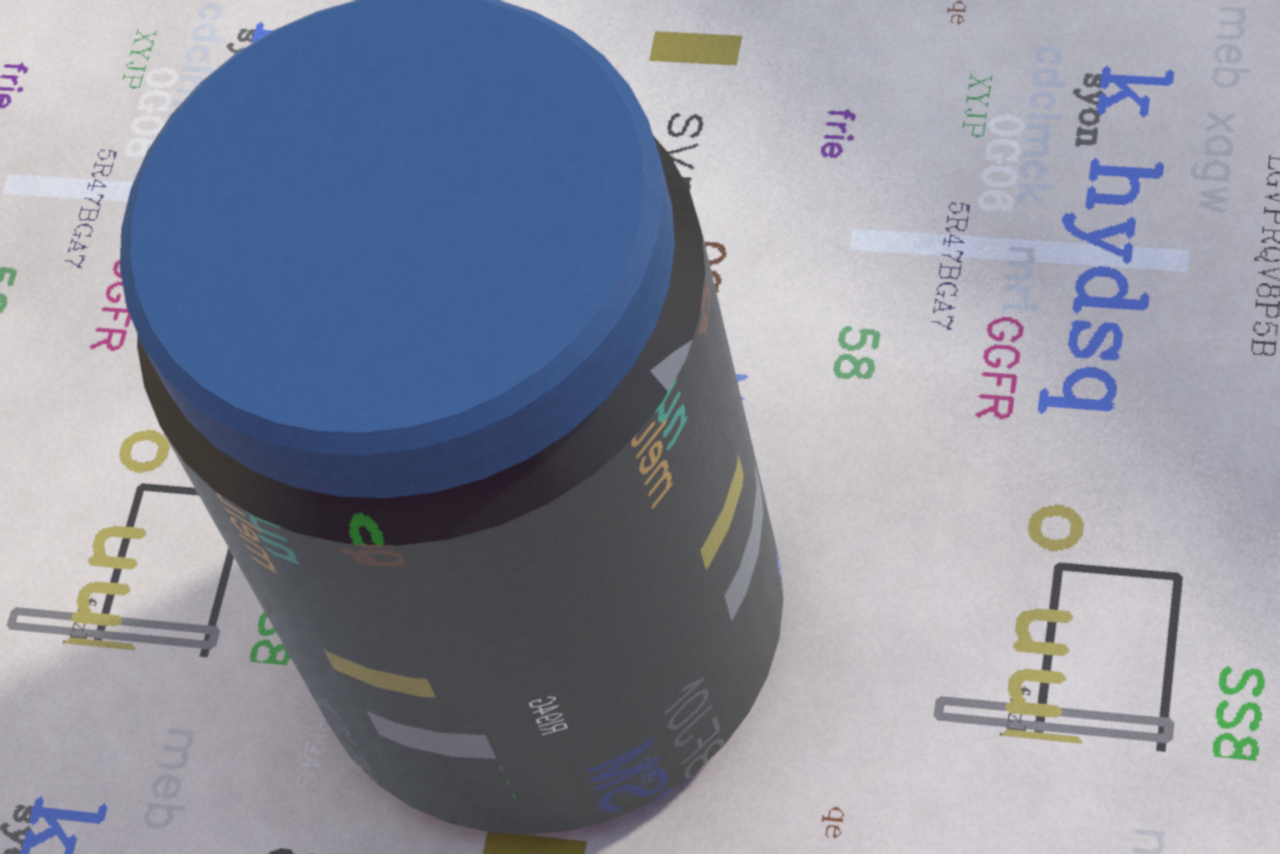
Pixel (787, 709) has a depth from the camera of 48.1 centimetres.
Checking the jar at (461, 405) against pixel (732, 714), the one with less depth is the jar at (461, 405).
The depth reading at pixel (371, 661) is 42.3 centimetres.
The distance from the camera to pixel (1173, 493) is 49.0 centimetres.
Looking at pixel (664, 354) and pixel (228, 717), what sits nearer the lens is pixel (664, 354).
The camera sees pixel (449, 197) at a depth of 39.0 centimetres.
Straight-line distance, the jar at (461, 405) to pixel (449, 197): 3.1 centimetres.
